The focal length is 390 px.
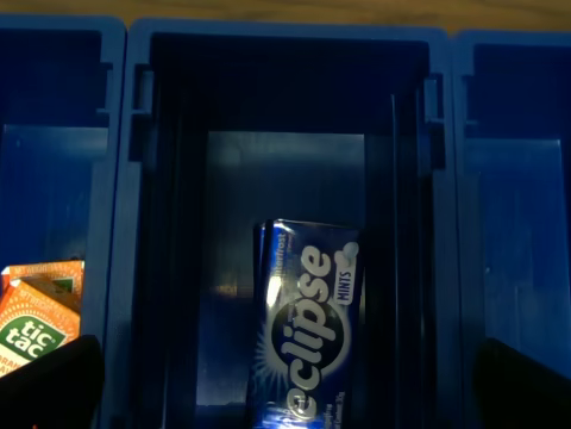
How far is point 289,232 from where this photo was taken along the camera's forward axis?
5.83 inches

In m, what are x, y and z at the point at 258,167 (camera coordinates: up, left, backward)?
(0.023, 0.013, -0.195)

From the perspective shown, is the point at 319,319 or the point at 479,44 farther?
the point at 319,319

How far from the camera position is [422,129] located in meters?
0.126

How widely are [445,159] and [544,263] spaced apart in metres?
0.118

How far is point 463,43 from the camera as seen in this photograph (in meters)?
0.121

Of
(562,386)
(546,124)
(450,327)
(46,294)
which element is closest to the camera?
(562,386)

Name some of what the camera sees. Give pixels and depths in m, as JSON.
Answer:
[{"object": "dark mint pack", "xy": [307, 322], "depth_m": 0.144}]

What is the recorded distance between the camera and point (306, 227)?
14.9cm

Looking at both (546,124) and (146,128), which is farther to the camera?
(546,124)

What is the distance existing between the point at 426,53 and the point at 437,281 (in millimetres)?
72

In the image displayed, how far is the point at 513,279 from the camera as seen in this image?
7.51 inches

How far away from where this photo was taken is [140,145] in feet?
0.396

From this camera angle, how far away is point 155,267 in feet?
0.416

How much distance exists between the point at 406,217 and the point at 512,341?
0.103 metres

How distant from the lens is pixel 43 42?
12.6 centimetres

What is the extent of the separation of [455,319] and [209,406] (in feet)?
0.409

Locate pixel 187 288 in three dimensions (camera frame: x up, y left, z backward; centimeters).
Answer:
(-3.2, 4.2, -16.6)
